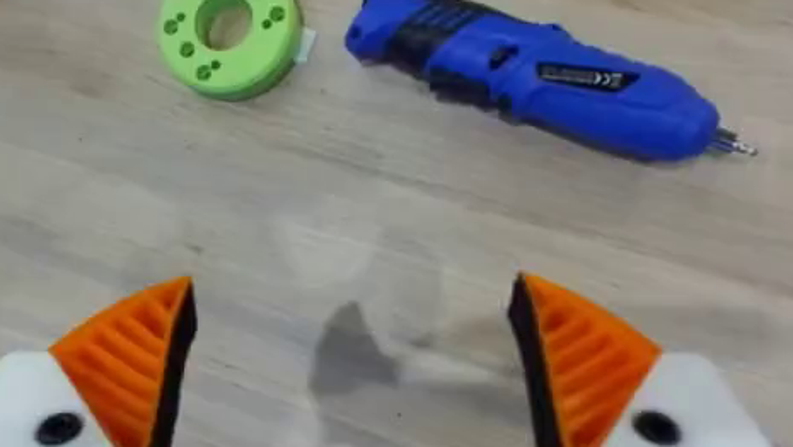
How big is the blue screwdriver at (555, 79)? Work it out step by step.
True size ≈ 22.2 cm
Endpoints: (357, 16), (736, 137)
Size in pixels = √((736 − 357)² + (137 − 16)²) = 398 px
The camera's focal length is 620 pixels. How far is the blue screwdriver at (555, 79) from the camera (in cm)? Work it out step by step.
Distance = focal length × true size ÷ size in pixels = 620 × 22.2 ÷ 398 = 34.6 cm
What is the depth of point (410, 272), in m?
0.375
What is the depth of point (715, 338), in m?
0.345
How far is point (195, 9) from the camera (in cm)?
38.8
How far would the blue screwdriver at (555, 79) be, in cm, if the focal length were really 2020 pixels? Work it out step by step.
Distance = focal length × true size ÷ size in pixels = 2020 × 22.2 ÷ 398 = 112.7 cm
